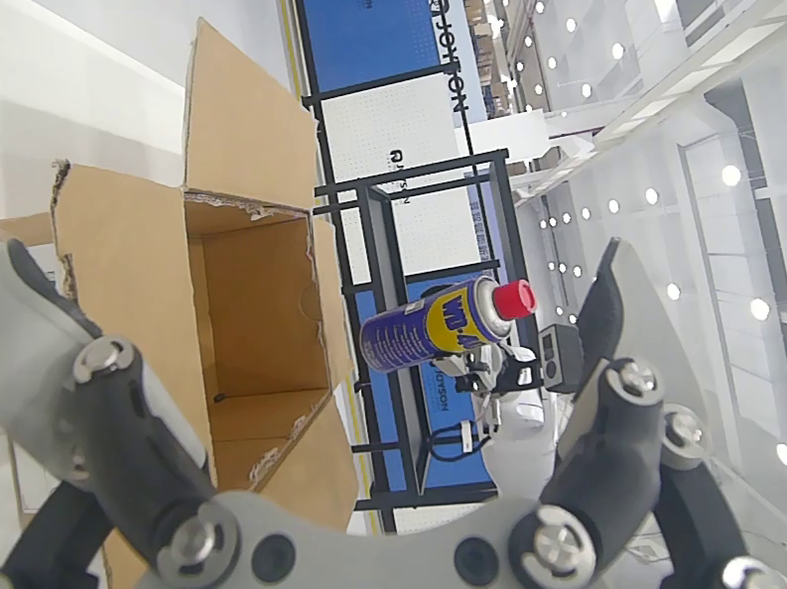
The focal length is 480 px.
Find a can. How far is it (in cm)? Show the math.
Location: (456, 319)
Endpoints: (438, 292), (457, 353)
Size in the image = sqrt((457 - 438)**2 + (353 - 292)**2) = 64 px
Physical size ~ 6.1 cm
Distance = focal length * physical size / size in the image = 480 * 6.1 / 64 = 45.8 cm
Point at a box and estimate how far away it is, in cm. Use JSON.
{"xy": [217, 272], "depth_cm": 62.7}
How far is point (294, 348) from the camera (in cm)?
60.4
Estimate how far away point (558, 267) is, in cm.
608.9
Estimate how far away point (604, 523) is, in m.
0.06
